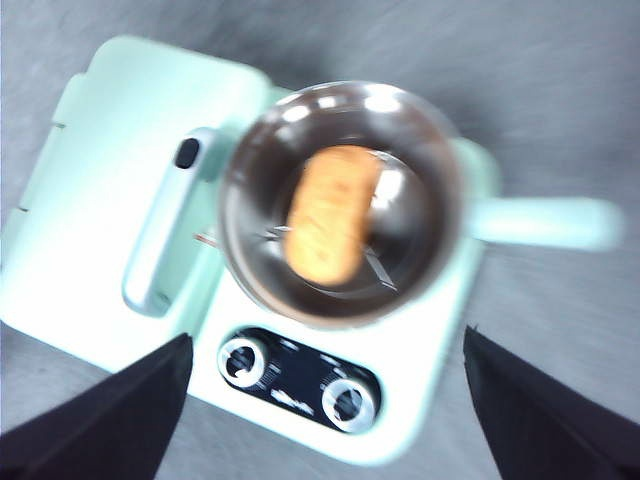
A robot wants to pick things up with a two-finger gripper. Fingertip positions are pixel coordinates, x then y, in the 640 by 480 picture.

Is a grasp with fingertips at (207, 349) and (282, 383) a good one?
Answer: Yes

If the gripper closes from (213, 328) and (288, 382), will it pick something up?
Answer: Yes

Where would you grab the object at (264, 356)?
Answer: [[221, 325], [272, 392]]

